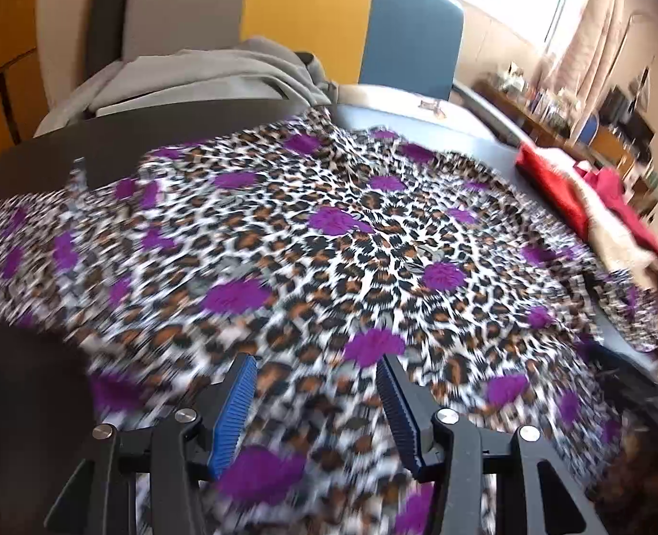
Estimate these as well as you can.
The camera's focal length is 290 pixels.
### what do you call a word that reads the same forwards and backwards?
It's called a palindrome, like "level".

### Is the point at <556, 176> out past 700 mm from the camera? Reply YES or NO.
NO

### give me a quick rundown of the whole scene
A leopard-print fabric with purple flower-like spots is spread over a dark table, with a two-fingered gripper above it. Red and beige fabric lies off to the right, and a grey cloth is draped at the far side by a chair back with grey, yellow and blue panels. A cluttered desk and a curtain by a window are in the background.

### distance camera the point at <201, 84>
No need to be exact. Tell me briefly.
482 mm, roughly.

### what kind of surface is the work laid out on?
It's a dark, smooth tabletop with a curved edge.

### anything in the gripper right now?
No, the jaws are open with nothing held between them.

